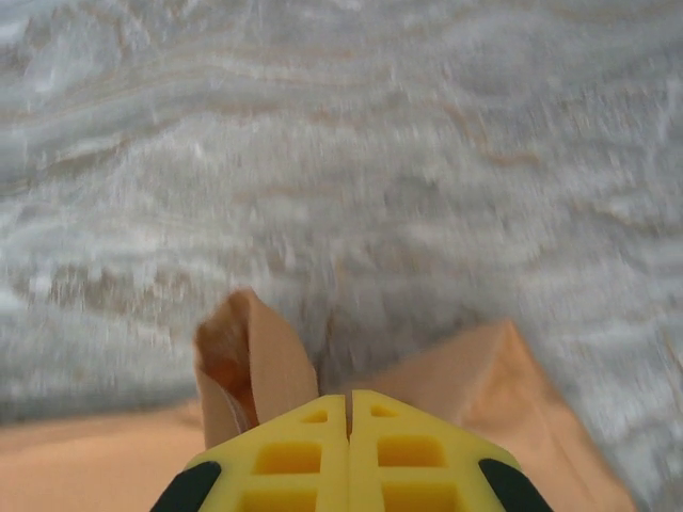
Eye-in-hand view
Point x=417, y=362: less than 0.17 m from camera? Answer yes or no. No.
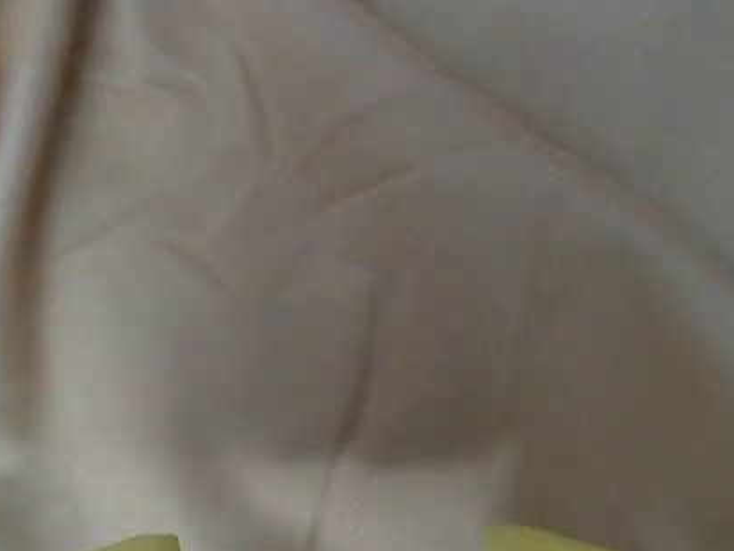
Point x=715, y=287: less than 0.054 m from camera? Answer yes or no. No.
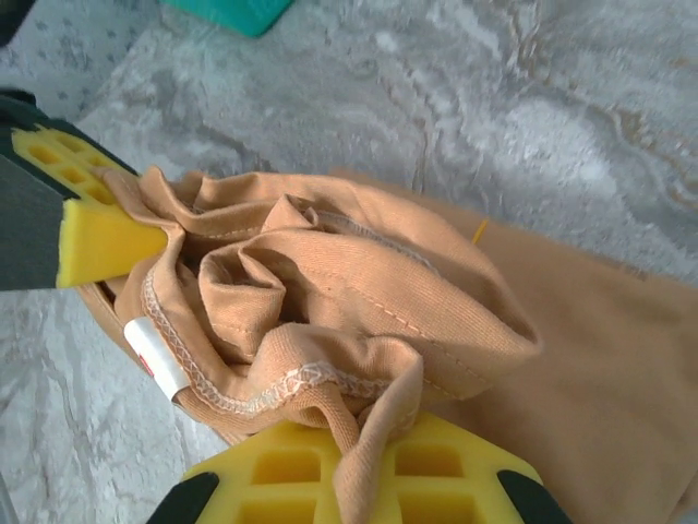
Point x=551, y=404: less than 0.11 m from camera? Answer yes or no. No.
